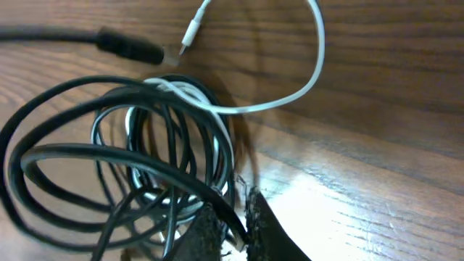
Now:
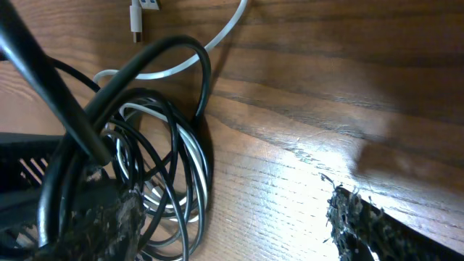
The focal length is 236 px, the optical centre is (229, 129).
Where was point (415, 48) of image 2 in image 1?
[434, 97]
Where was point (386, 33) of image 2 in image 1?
[410, 82]
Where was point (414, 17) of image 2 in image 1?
[434, 73]
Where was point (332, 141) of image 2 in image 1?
[357, 169]
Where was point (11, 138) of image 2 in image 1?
moved
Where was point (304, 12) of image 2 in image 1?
[341, 56]
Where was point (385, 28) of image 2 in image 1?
[410, 78]
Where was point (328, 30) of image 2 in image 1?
[361, 74]
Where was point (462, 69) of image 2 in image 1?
out of view
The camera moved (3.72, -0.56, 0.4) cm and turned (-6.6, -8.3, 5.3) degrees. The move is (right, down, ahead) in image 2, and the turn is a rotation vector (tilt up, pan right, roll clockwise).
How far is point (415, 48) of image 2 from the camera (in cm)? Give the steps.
In image 1: (434, 97)
Lens distortion: small
Without the rotation = (434, 97) rotated by (6.6, 8.3, -5.3) degrees = (505, 37)
Parallax in x = 505 - 415 = 90 px
Pixels from centre = 505 - 229 = 276 px
Depth = (focal length · move right - pixels from centre · move ahead) / parallax = (236 · 3.72 - 276 · 0.4) / 90 = (877.92 - 110.4) / 90 = 767.52 / 90 = 8.5 cm
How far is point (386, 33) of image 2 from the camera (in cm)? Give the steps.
In image 1: (410, 82)
Lens distortion: small
Without the rotation = (410, 82) rotated by (6.6, 8.3, -5.3) degrees = (473, 23)
Parallax in x = 473 - 386 = 87 px
Pixels from centre = 473 - 229 = 244 px
Depth = (focal length · move right - pixels from centre · move ahead) / parallax = (236 · 3.72 - 244 · 0.4) / 87 = (877.92 - 97.6) / 87 = 780.32 / 87 = 9.0 cm
